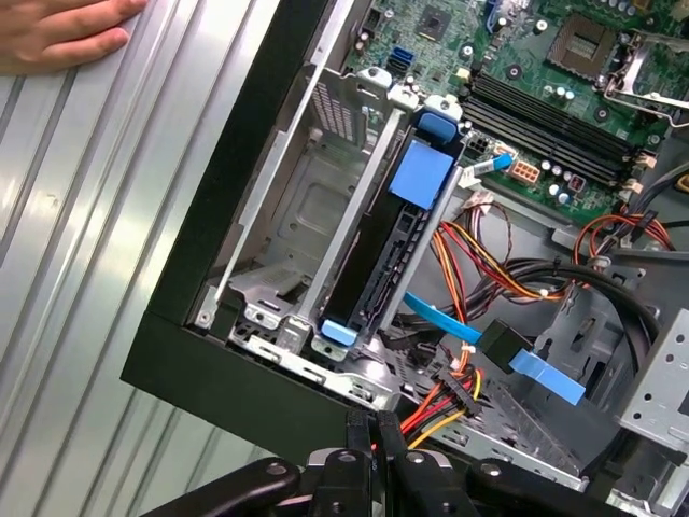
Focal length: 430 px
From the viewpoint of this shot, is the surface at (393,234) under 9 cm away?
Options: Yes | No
No

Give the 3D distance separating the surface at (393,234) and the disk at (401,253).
1.1 cm

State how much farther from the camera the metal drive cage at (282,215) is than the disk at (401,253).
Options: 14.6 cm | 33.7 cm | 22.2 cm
14.6 cm

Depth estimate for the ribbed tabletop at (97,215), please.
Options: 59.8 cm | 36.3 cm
36.3 cm

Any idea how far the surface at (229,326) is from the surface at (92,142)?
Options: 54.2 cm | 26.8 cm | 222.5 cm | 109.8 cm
26.8 cm

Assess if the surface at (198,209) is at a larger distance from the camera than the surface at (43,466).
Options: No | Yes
No

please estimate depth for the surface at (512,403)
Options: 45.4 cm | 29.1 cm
29.1 cm

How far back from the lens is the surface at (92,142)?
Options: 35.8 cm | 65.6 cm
35.8 cm

